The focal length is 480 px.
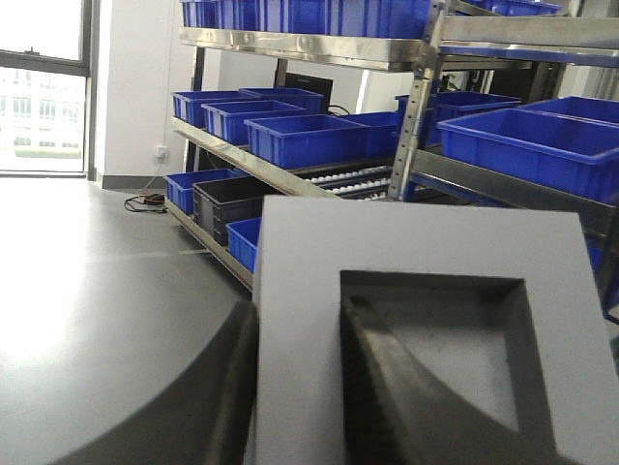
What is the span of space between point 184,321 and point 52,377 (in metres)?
0.59

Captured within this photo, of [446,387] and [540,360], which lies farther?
[540,360]

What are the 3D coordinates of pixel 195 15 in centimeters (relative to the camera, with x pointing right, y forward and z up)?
(-56.5, 262.9, 109.5)

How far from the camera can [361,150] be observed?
218.0cm

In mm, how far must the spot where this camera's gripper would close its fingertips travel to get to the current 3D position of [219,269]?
2656

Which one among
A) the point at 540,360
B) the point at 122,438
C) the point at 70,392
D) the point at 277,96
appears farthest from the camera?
the point at 277,96

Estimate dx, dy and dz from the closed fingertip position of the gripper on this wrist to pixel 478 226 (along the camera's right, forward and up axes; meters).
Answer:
(0.047, 0.006, 0.027)

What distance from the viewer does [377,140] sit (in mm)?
2219

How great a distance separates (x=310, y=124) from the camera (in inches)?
91.37

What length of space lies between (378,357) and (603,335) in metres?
0.07

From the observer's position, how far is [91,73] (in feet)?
12.74

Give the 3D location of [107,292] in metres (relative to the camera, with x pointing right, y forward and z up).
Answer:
(-0.924, 2.321, -0.374)

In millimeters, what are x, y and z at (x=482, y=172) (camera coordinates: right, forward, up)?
(519, 1349, 118)

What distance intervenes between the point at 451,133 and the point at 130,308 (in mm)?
1605

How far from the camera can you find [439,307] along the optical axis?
12.7cm

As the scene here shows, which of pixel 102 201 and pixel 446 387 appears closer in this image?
pixel 446 387

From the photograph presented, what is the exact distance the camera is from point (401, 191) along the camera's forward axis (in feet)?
5.28

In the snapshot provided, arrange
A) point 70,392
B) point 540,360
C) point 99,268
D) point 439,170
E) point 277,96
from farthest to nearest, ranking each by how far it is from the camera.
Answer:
point 277,96 > point 99,268 > point 70,392 > point 439,170 > point 540,360

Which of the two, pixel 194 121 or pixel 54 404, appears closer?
pixel 54 404

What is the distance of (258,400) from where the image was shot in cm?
10.8

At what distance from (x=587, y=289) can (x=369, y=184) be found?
181.5 cm

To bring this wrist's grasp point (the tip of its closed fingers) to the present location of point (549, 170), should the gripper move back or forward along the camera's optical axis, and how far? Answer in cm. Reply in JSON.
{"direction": "forward", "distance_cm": 107.3}

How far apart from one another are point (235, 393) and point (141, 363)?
1939 millimetres

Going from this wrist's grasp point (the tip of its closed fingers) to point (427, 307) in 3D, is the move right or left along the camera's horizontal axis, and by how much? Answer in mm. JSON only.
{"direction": "right", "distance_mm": 34}

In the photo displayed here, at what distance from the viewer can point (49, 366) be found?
1.76m

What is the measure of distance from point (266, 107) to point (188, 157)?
0.80 m

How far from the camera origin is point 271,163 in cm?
207.1
